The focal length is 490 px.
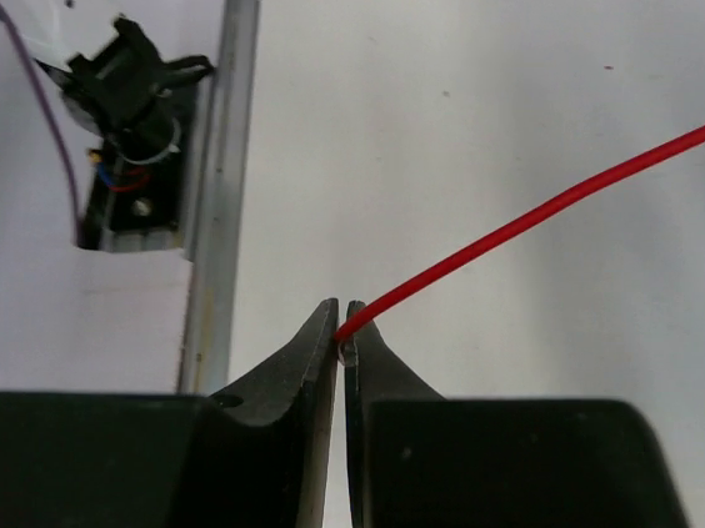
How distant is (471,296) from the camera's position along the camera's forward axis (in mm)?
399

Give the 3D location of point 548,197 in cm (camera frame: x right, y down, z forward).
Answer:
(17.3, -5.9, 42.8)

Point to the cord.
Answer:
(564, 197)

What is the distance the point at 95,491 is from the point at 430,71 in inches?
21.10

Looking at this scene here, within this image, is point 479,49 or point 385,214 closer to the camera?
point 385,214

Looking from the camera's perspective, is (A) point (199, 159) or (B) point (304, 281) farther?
(A) point (199, 159)

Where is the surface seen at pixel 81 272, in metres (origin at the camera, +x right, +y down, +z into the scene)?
(-0.256, 0.008, 0.467)

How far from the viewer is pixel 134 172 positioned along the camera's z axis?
0.496 metres

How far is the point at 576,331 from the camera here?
37.5 cm

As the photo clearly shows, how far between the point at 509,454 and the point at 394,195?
427 millimetres

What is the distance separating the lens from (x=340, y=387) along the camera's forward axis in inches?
3.45

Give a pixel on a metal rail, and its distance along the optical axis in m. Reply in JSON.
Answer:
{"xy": [220, 140], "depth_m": 0.521}

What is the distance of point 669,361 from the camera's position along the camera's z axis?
0.355 metres

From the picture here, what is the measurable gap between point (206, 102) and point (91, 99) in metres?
0.155

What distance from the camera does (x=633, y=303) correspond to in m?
0.377

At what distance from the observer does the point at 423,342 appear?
0.389 metres

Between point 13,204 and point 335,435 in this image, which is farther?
point 13,204

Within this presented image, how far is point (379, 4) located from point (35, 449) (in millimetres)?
625

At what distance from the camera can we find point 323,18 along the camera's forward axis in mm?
572
